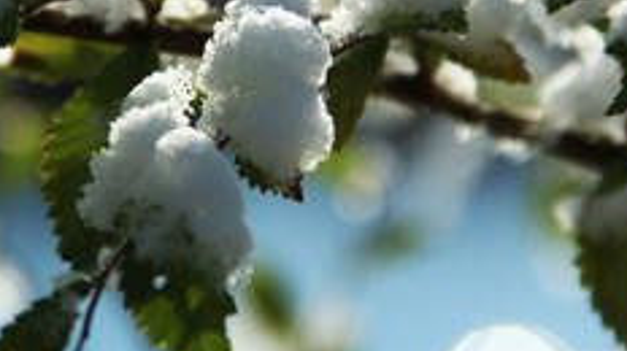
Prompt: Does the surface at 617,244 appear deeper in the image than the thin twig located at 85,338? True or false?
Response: true

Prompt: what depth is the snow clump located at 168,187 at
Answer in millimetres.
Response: 237 millimeters

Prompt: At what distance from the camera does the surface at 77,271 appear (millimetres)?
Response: 248 millimeters

